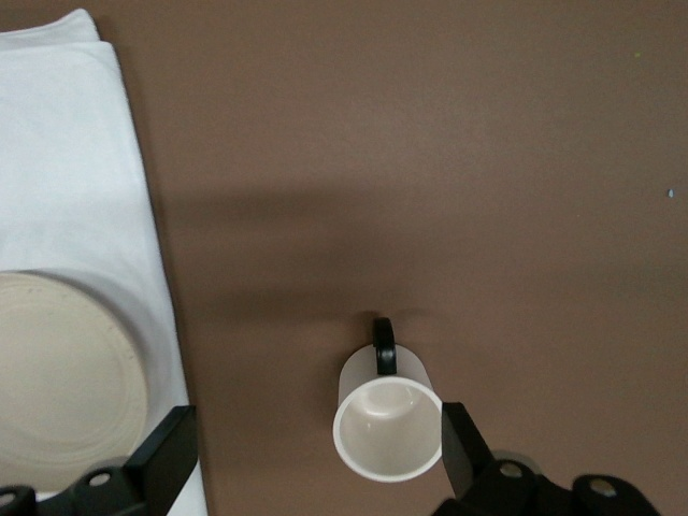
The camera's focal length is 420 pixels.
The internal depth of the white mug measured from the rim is 0.075 m.
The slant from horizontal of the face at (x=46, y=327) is 1 deg.
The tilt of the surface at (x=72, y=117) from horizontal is 0 deg.
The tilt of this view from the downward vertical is 12 deg.
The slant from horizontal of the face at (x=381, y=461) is 88 deg.
